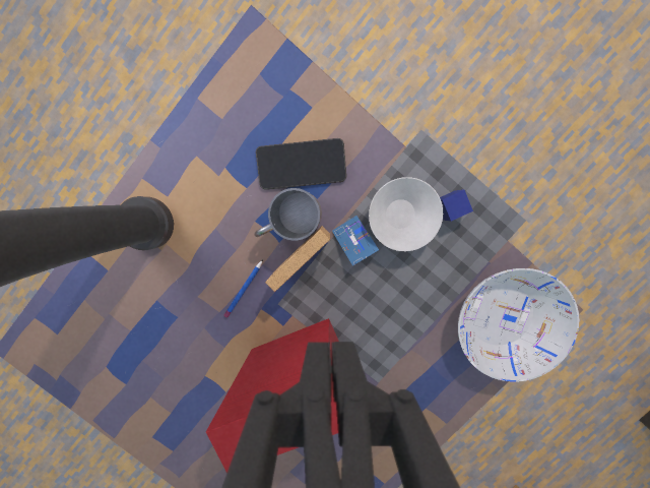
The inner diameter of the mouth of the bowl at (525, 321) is 18.2 cm.
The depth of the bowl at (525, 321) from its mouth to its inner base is 4.9 cm.
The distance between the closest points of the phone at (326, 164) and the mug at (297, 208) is 0.7 cm.
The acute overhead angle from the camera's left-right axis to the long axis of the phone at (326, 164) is 5 deg.
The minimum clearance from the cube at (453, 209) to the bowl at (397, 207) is 0.7 cm.
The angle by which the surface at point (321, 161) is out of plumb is 90 deg.
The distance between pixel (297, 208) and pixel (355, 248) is 11.9 cm.
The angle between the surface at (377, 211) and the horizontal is 49 deg.
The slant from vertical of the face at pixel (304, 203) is 90 deg.
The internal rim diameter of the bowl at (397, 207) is 11.1 cm.
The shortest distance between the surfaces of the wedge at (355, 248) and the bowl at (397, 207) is 1.5 cm.
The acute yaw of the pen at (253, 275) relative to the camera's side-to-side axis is 56 deg.
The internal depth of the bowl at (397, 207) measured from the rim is 3.7 cm.
